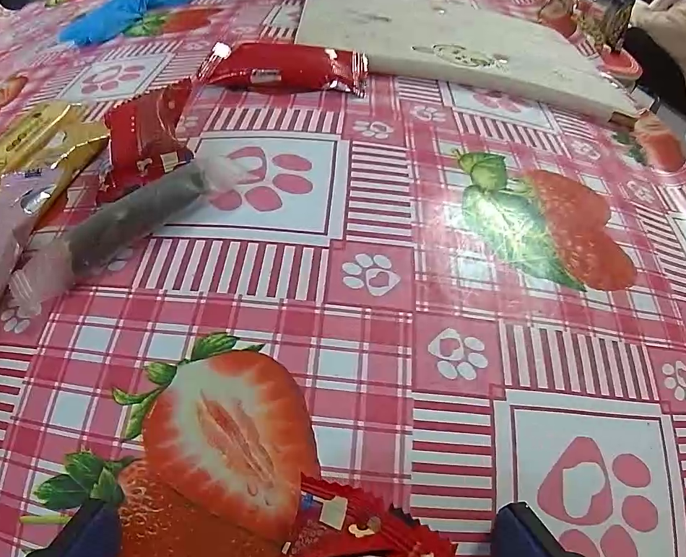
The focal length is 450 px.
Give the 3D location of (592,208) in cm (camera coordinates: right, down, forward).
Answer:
(12.0, -3.9, 19.2)

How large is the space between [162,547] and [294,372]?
6.2 centimetres

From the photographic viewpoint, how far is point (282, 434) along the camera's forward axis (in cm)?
11.5

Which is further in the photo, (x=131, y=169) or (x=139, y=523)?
(x=131, y=169)

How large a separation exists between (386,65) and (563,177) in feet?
0.405

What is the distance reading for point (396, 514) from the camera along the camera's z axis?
0.085 m

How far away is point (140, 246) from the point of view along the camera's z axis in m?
0.155

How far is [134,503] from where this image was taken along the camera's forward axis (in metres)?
0.098

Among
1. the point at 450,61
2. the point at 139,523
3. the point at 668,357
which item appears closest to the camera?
the point at 139,523

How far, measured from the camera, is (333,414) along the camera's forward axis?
4.71 inches

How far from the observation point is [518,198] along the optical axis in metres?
0.187

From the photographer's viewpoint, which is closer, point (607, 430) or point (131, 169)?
point (607, 430)

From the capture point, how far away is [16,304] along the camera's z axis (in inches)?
5.35

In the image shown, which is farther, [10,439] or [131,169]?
[131,169]

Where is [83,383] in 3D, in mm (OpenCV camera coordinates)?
(-81, 30, 119)

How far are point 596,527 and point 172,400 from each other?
5.22 inches

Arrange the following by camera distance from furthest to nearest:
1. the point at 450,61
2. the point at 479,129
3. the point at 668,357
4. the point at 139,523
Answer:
the point at 450,61, the point at 479,129, the point at 668,357, the point at 139,523

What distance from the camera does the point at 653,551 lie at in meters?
0.095

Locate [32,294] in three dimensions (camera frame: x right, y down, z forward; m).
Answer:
(-0.109, 0.000, 0.130)

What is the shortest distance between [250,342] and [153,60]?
0.814 ft

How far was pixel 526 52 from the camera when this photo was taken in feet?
0.979

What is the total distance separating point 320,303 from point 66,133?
171 millimetres

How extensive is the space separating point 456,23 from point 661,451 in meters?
0.338
